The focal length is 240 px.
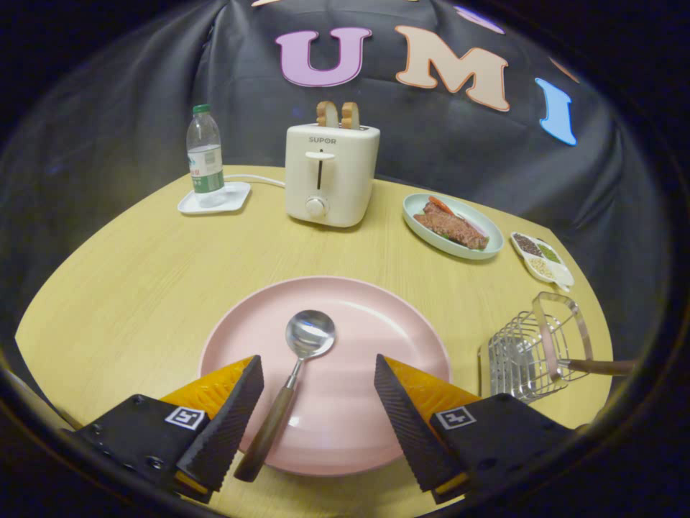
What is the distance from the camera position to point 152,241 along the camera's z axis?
0.29m

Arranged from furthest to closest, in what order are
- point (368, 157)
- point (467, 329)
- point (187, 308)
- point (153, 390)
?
point (368, 157), point (467, 329), point (187, 308), point (153, 390)

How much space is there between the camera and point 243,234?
32.9 centimetres

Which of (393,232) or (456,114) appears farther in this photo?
(456,114)

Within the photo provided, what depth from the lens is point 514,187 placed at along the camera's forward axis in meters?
0.55

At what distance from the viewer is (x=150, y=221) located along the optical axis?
33.3cm

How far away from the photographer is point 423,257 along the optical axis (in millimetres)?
335

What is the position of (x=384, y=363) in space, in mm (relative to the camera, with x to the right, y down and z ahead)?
(26, 74, 131)

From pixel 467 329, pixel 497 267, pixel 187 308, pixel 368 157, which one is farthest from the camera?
pixel 497 267

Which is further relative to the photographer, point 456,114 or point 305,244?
point 456,114

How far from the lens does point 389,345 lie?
0.672ft

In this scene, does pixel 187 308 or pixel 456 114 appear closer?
pixel 187 308

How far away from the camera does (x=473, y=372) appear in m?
0.19

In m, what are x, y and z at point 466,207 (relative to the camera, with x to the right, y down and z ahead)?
(0.261, -0.127, 0.444)

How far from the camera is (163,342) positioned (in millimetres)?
171

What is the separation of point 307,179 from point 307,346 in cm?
24.5

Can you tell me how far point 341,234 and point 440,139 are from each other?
0.47 metres

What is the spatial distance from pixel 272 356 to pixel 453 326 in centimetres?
20.0

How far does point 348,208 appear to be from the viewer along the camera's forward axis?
13.12 inches

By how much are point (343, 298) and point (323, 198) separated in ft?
0.55

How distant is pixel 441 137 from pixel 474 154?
0.11 meters

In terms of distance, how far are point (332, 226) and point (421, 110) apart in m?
0.48

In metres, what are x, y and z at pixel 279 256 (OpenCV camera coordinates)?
(-0.086, -0.004, 0.300)
